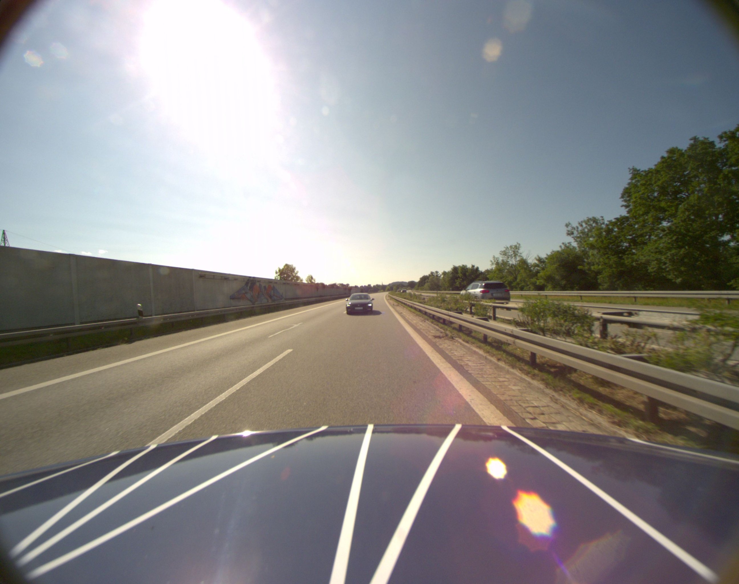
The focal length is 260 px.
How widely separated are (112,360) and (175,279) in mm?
8561

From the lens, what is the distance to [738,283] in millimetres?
27663

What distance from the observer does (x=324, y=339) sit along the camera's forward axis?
9.30 meters

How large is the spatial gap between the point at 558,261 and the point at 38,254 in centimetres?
6016

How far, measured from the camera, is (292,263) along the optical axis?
42.8 m

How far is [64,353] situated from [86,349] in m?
0.49

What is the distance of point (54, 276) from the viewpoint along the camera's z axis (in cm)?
887

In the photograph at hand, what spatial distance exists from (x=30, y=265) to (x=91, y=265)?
180 cm

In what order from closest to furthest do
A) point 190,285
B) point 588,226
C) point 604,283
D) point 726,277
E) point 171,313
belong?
point 171,313 < point 190,285 < point 726,277 < point 604,283 < point 588,226

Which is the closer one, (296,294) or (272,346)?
(272,346)

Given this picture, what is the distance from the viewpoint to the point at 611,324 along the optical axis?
14.0ft

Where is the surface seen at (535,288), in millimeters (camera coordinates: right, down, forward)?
(7319, -298, 11552)

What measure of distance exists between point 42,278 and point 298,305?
22.4 metres

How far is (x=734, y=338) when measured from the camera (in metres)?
2.71

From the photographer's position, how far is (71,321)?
365 inches

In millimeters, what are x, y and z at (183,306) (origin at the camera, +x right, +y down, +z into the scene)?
(-10603, 667, 14690)

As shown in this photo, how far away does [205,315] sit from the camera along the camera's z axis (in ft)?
44.6

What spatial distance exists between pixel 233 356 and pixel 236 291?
15.0m

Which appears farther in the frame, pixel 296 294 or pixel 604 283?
pixel 604 283

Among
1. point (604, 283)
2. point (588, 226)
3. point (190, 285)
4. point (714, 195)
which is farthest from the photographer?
point (588, 226)

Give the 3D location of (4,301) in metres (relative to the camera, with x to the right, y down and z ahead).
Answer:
(-10.78, 0.19, 7.63)

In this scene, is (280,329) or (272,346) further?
(280,329)

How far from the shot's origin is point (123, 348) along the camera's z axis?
28.0 ft
